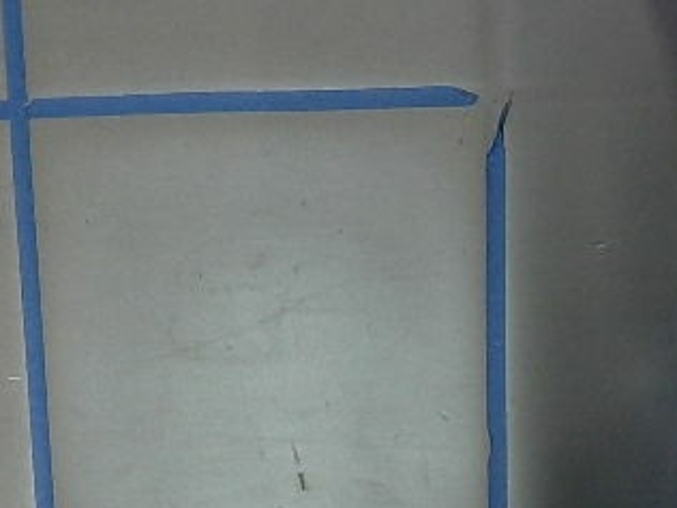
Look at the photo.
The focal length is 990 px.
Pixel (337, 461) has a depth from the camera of 50.6 centimeters.
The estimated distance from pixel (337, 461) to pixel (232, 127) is 17.7 centimeters.
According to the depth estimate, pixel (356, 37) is 49.8 centimeters from the camera.
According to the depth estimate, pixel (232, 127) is 51.0 centimeters from the camera.
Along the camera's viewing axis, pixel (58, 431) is 53.1 centimeters out.
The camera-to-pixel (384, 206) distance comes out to 49.8 centimeters.
